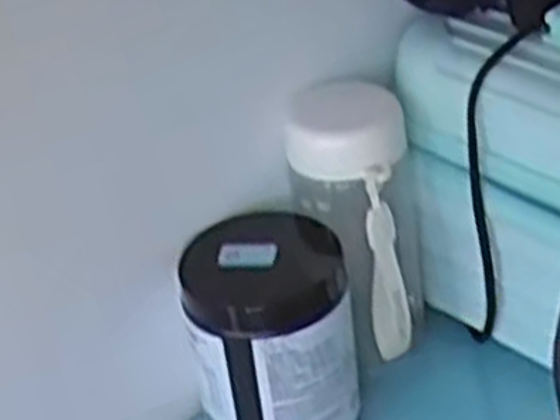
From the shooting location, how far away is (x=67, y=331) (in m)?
0.608

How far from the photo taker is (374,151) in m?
0.577

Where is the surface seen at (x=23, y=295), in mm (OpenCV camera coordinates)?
(-132, 44, 575)

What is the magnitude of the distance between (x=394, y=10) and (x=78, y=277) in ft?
0.772

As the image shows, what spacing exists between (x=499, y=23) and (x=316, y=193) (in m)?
0.142

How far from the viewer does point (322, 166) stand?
59.2 centimetres

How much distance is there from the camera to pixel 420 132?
1.989 feet

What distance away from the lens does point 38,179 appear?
540mm

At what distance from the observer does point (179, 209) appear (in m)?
0.615

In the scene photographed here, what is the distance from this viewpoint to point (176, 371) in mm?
659

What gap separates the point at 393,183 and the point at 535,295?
10.4cm

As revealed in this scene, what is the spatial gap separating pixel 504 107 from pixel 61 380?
0.929 ft

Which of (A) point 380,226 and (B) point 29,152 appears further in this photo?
(A) point 380,226

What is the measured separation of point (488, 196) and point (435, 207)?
0.045 meters

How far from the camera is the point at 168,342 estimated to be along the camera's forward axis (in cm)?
64.8

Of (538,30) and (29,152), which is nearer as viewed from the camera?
(29,152)

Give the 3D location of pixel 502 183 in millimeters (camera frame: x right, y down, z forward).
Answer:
(117, -14, 578)

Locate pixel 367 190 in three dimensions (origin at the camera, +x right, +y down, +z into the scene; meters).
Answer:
(0.047, -0.010, 0.584)

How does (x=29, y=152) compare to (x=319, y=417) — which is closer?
(x=29, y=152)

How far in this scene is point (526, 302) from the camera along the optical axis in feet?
2.018

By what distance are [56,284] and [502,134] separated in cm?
24.6
